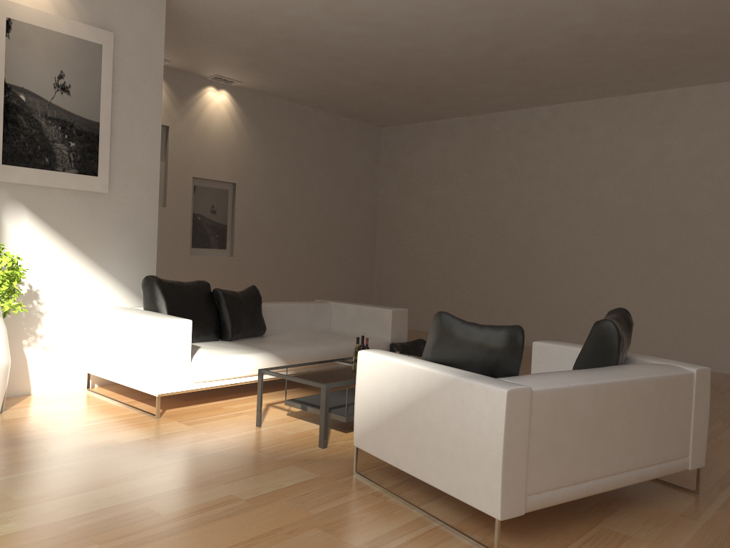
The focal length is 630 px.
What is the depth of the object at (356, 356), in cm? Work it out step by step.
Endpoints: (359, 336), (353, 371)
Actual size ~ 26.5 cm
Size in pixels = sqrt((359 - 353)**2 + (371 - 336)**2) = 36 px
Distance = focal length * actual size / size in pixels = 630 * 26.5 / 36 = 463.8 cm
